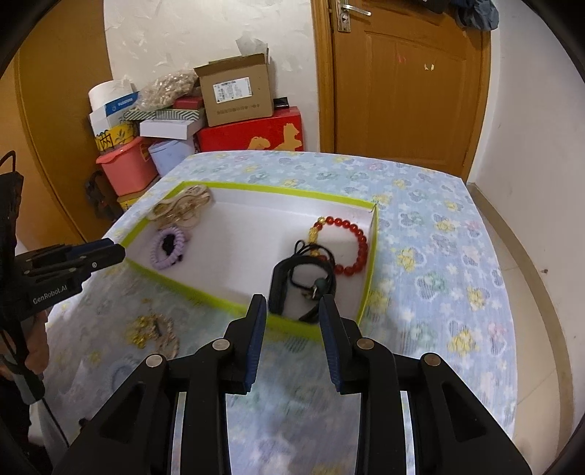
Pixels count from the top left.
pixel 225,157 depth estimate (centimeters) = 42
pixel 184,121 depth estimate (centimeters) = 63
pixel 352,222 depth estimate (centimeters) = 25
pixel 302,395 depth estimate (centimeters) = 14
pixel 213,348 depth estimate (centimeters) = 7
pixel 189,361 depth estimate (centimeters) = 7
